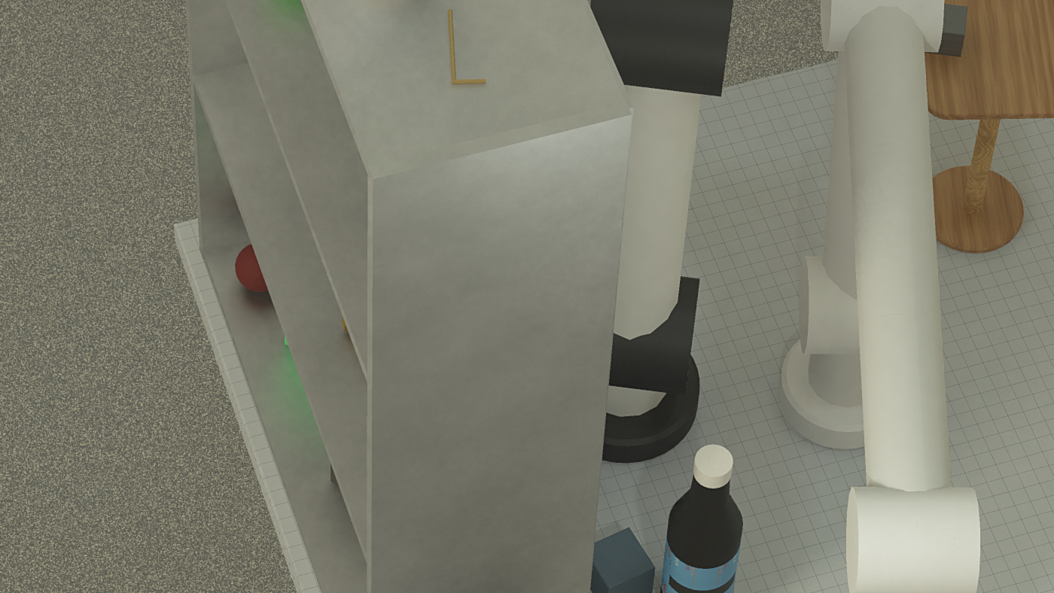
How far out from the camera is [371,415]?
2962 millimetres

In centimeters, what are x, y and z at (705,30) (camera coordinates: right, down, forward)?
(13.5, -20.2, 313.4)

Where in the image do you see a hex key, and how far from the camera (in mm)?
(452,56), 2780 mm

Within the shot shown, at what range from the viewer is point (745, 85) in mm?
3745

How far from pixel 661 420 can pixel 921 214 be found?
0.42m

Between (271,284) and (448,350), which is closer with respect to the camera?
(448,350)

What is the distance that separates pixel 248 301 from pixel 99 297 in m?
1.16

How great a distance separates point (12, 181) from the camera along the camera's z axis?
4805 mm

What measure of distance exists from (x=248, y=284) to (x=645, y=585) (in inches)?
17.42

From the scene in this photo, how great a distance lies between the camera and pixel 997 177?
3686mm

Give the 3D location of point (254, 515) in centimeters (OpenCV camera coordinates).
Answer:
(-30.1, 24.2, 456.1)

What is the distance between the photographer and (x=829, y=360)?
136.42 inches

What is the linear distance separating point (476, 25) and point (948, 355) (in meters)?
0.91

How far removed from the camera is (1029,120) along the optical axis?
12.249ft

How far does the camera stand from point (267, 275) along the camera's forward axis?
3290 mm

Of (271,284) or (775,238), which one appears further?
(775,238)

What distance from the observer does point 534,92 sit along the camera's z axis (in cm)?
276.8

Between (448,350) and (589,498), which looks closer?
(448,350)
